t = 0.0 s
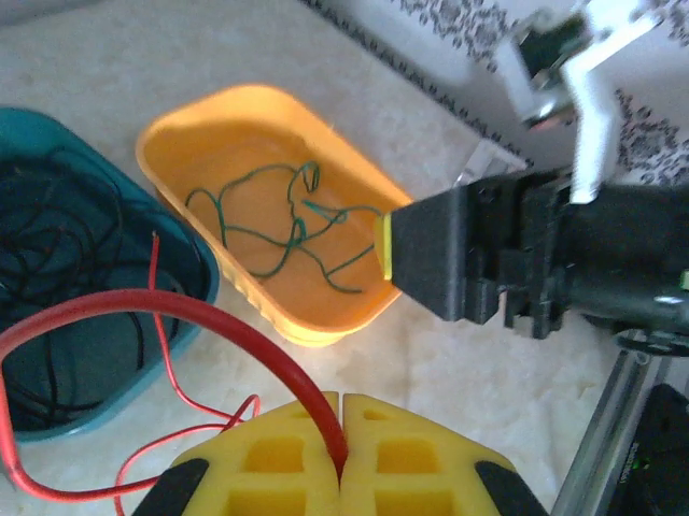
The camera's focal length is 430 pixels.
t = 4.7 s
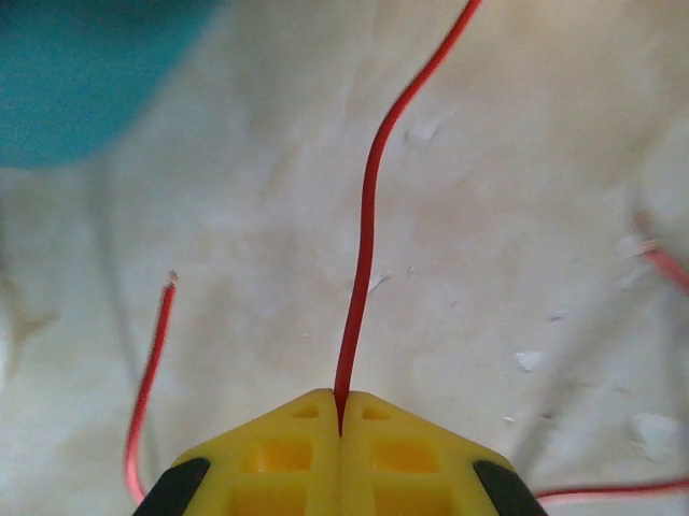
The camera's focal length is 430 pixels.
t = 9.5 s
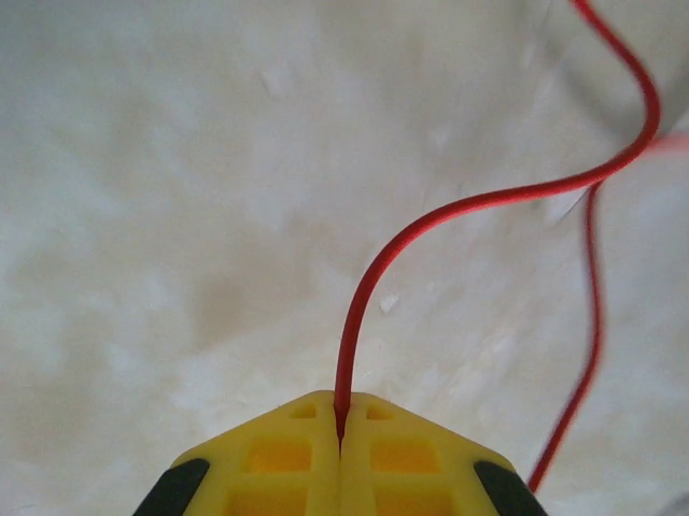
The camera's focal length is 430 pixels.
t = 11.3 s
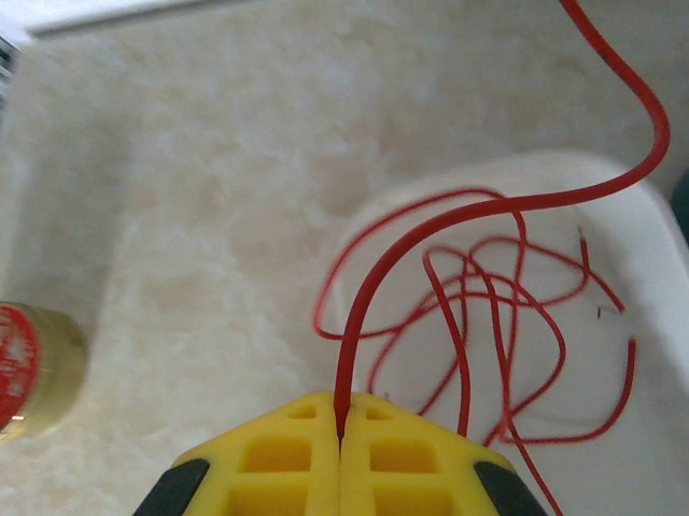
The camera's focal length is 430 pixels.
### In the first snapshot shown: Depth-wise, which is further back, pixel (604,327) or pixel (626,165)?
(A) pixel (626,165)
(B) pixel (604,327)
A

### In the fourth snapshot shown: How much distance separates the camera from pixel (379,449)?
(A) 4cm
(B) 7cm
B

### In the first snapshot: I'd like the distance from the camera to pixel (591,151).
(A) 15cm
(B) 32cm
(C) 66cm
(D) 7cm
A

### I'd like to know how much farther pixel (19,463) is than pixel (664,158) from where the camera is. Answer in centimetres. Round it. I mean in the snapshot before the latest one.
2cm

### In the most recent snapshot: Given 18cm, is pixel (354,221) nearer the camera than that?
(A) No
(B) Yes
A

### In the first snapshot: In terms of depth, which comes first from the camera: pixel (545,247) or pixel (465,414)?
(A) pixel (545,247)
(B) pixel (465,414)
A

